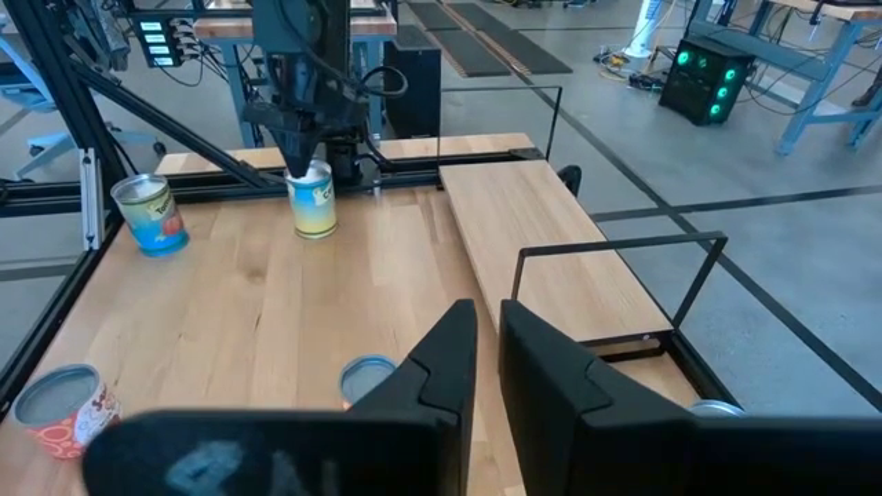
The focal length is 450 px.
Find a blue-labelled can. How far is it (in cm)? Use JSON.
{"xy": [310, 188], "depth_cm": 63.6}
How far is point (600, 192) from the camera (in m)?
2.510
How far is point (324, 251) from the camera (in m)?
0.659
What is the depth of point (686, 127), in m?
3.258
